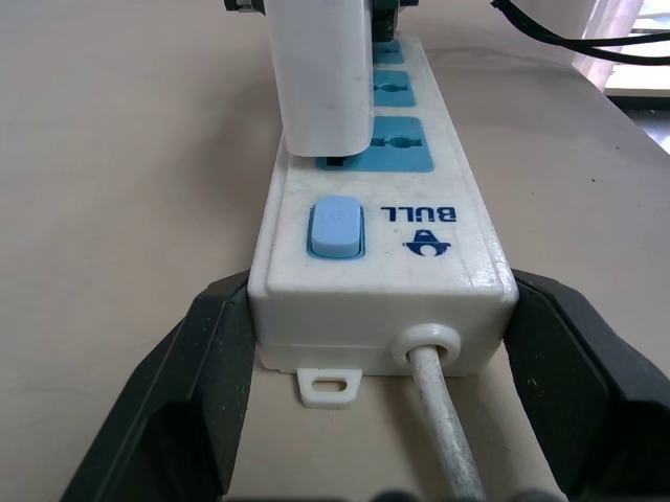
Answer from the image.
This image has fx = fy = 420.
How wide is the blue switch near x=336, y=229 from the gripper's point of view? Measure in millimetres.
~11 mm.
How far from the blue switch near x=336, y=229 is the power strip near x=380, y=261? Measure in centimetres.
~1.2 cm.
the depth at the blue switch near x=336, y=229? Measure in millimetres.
~91 mm.
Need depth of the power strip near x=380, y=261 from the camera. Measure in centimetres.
~9.0 cm.
